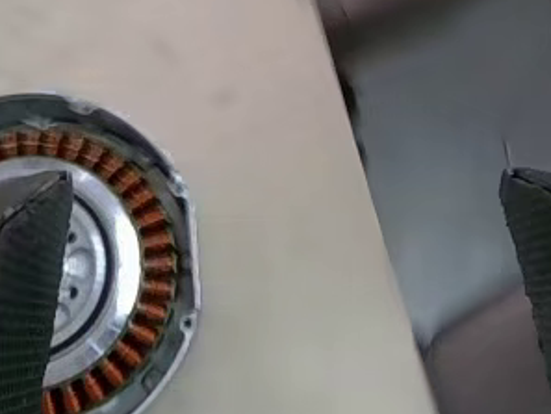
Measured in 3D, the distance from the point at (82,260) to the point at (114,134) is 33 millimeters.
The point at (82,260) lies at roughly 174 millimeters from the camera.
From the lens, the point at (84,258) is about 174 millimeters away.
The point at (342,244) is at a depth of 198 millimeters.
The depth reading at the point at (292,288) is 194 millimeters.
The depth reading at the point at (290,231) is 198 millimeters.
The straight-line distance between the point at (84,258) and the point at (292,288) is 54 millimeters.
